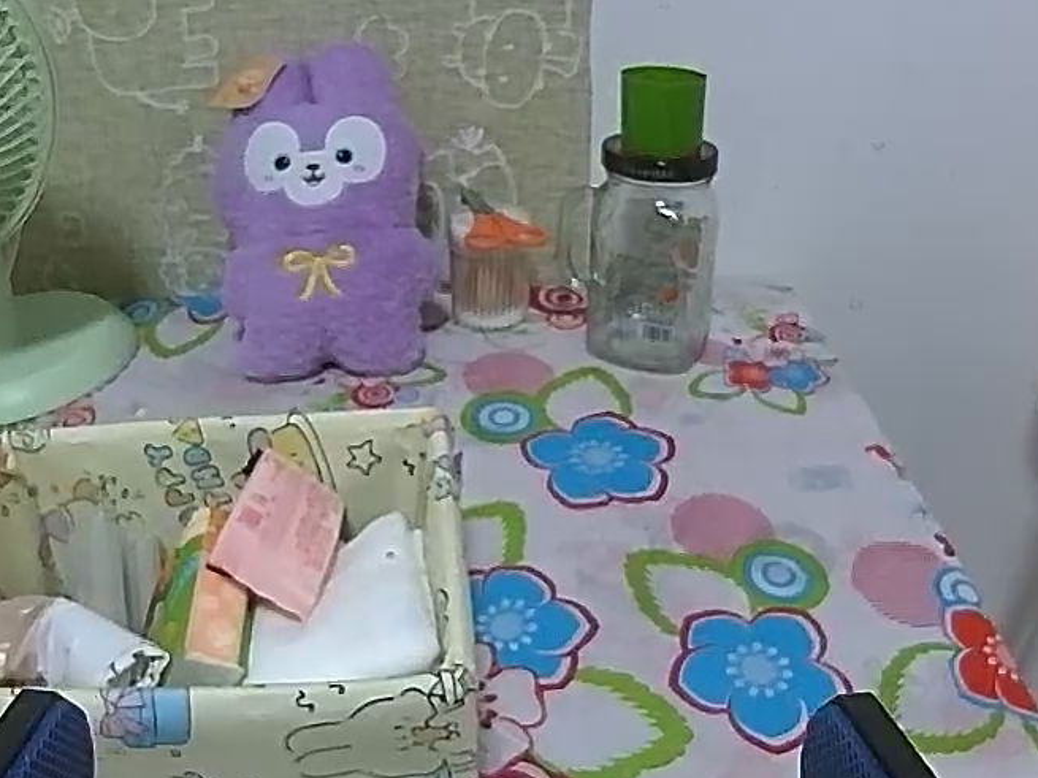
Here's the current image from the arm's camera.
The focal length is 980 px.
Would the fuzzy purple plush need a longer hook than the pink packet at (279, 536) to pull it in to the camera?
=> yes
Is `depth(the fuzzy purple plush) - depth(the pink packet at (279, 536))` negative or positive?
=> positive
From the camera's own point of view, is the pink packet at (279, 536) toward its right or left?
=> left
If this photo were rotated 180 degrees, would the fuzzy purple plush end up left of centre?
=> no
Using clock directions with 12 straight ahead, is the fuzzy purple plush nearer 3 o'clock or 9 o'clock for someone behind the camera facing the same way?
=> 9 o'clock
